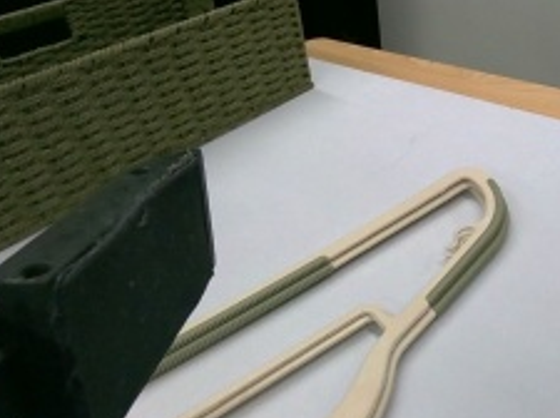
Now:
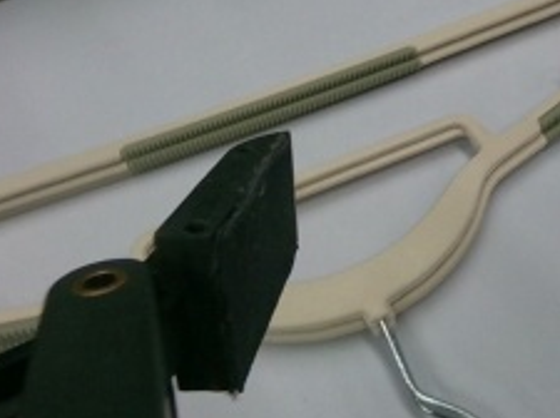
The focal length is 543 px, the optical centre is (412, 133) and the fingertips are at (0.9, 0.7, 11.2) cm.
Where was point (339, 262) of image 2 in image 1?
out of view
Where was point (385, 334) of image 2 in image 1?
out of view
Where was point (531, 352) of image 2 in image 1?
out of view
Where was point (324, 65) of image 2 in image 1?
[255, 283]
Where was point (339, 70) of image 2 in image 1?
[268, 285]
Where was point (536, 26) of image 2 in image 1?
[420, 220]
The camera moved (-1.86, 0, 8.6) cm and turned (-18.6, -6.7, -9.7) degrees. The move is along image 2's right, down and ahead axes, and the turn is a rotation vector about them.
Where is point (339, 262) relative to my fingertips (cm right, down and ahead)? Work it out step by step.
In image 1: out of view, so can't triangulate
Depth by eye ≈ 21.5 cm
Right of the camera = (x − centre x) × depth ÷ focal length = (339 − 412) × 21.5 ÷ 543 = -2.9 cm
Down from the camera = (y − centre y) × depth ÷ focal length = (262 − 133) × 21.5 ÷ 543 = 5.1 cm
Offset = (right, down, depth) − fingertips = (-2.9, 5.1, 21.5) − (0.9, 0.7, 11.2) = (-3.8, 4.4, 10.3) cm
Between the fingers? no
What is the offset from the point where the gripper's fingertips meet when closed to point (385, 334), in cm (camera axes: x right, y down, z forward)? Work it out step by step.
In image 1: out of view, so can't triangulate
Depth by eye ≈ 19.4 cm
Right of the camera = (x − centre x) × depth ÷ focal length = (385 − 412) × 19.4 ÷ 543 = -1.0 cm
Down from the camera = (y − centre y) × depth ÷ focal length = (334 − 133) × 19.4 ÷ 543 = 7.2 cm
Offset = (right, down, depth) − fingertips = (-1.0, 7.2, 19.4) − (0.9, 0.7, 11.2) = (-1.9, 6.5, 8.2) cm
Between the fingers? no
